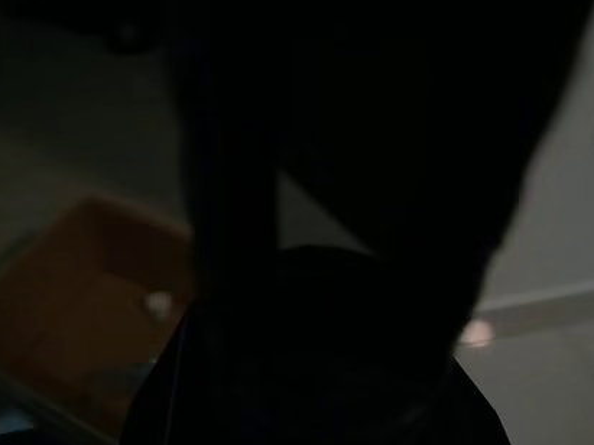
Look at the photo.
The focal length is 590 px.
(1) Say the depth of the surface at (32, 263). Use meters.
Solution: 0.802 m
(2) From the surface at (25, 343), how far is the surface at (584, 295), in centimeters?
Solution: 84.5 cm
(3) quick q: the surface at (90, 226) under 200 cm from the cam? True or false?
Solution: true
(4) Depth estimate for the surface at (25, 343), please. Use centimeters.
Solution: 83.6 cm
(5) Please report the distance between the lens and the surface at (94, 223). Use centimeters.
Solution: 90.0 cm
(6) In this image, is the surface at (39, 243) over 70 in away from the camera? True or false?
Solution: false
